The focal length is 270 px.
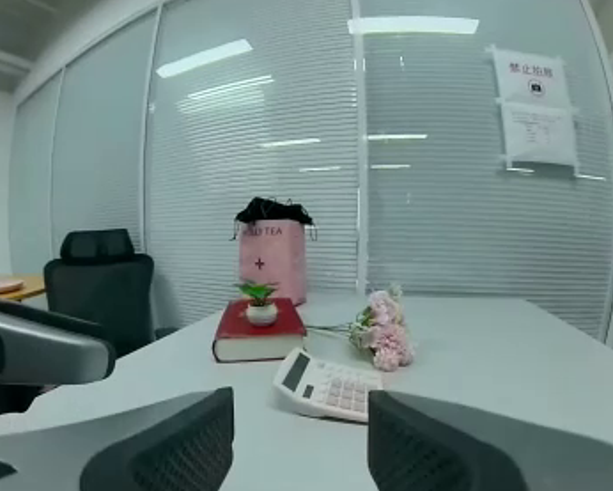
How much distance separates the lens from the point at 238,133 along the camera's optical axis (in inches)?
43.84

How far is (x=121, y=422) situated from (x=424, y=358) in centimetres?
52.0

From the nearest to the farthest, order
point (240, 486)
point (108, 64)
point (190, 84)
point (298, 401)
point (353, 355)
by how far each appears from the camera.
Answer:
point (240, 486) < point (298, 401) < point (353, 355) < point (190, 84) < point (108, 64)

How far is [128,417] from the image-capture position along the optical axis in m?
0.066

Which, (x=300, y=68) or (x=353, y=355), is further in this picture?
(x=300, y=68)

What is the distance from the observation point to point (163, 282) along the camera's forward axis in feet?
4.131

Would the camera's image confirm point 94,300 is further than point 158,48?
No

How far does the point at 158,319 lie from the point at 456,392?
1.398 metres

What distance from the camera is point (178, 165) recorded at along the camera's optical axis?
1204 millimetres

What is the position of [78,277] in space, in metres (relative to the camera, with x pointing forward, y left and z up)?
(0.999, 1.049, -0.136)

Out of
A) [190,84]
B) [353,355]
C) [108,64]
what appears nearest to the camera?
[353,355]

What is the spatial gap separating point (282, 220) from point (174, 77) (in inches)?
42.60

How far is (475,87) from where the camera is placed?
0.869 metres

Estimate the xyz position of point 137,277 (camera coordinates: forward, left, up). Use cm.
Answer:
(113.8, 80.7, -14.6)

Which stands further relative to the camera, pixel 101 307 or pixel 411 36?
pixel 101 307

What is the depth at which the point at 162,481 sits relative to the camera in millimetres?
56

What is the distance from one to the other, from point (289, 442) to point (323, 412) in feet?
0.189

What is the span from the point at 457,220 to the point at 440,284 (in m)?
0.247

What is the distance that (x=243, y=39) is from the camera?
1089 mm

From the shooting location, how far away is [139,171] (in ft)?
4.107

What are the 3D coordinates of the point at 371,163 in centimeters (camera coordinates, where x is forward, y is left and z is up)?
(99.3, -24.7, 31.3)

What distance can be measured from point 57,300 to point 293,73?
4.731ft

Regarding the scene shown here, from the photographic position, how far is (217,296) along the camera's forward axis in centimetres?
117.9
